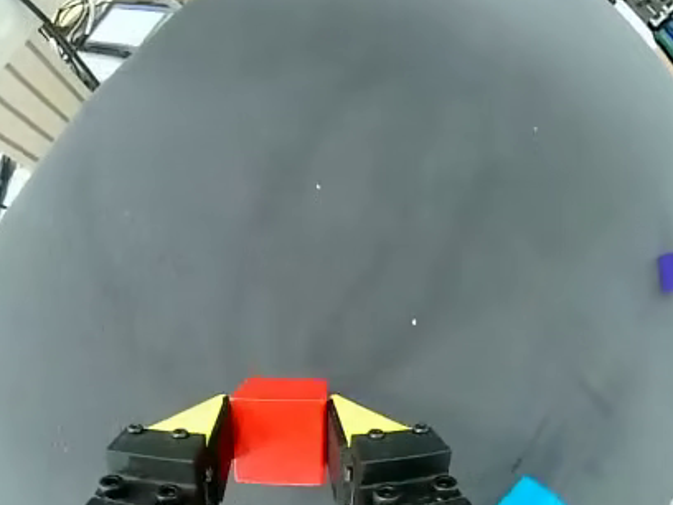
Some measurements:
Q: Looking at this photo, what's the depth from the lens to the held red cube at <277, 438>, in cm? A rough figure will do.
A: 9 centimeters.
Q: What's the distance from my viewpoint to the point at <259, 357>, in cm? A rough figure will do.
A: It's roughly 15 centimeters from the lens.
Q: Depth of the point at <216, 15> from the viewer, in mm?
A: Roughly 175 millimeters.
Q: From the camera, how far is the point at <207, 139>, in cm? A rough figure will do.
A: I'd estimate 16 centimeters.
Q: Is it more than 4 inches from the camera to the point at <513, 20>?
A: Yes.
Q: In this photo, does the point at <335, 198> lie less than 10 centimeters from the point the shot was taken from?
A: No.
